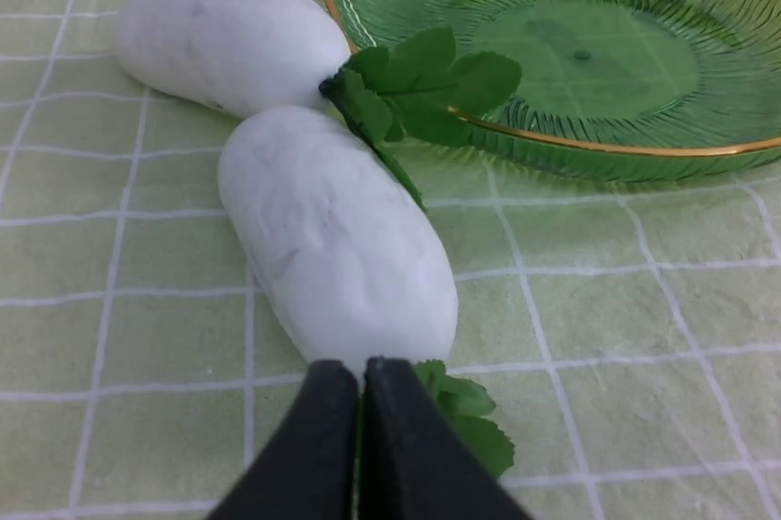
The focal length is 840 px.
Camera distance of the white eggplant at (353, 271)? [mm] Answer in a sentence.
The range from the camera to the white eggplant at (353, 271) is 236 mm.
